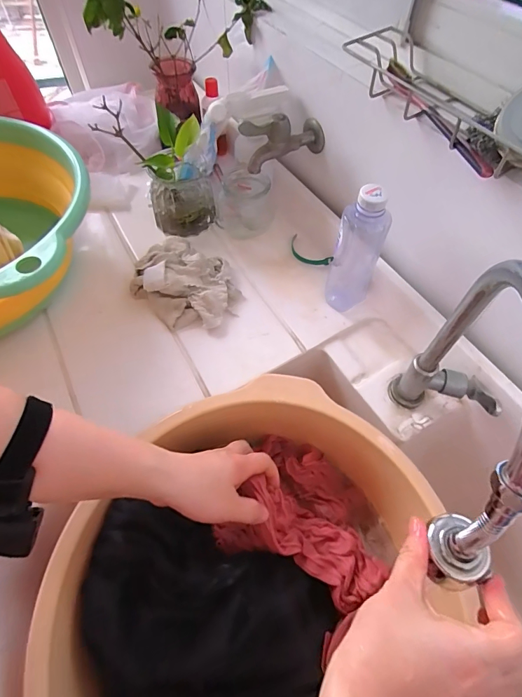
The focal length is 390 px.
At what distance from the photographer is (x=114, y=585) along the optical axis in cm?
39.8

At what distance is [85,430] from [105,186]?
0.476 metres

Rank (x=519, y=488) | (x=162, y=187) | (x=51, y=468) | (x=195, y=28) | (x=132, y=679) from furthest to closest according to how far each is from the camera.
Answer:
(x=195, y=28)
(x=162, y=187)
(x=132, y=679)
(x=51, y=468)
(x=519, y=488)

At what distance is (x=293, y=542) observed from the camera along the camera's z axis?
435mm

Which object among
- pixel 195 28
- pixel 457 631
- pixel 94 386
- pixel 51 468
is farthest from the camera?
pixel 195 28

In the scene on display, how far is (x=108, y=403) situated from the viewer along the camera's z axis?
19.23 inches

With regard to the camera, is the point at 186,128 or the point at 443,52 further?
the point at 186,128

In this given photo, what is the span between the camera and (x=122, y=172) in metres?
0.681

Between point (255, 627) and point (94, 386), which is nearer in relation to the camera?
point (255, 627)

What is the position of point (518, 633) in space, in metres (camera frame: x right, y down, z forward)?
(0.161, 0.173, 0.262)

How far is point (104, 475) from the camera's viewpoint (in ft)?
1.091

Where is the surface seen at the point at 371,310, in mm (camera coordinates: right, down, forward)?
(157, -57, 544)

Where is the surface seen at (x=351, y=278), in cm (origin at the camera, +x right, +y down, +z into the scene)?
(12.1, -9.7, 50.7)

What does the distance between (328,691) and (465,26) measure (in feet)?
1.954

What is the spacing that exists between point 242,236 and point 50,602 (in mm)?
485

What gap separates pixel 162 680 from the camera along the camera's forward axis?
36.1 cm

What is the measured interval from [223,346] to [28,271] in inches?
9.24

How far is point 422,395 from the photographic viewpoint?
47.5cm

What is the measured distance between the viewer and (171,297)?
52.7 cm

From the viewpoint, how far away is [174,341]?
52.5 centimetres

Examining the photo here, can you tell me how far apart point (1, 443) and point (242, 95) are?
50.6cm

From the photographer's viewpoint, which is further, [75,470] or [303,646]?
[303,646]

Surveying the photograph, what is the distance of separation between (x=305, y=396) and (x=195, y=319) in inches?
7.09
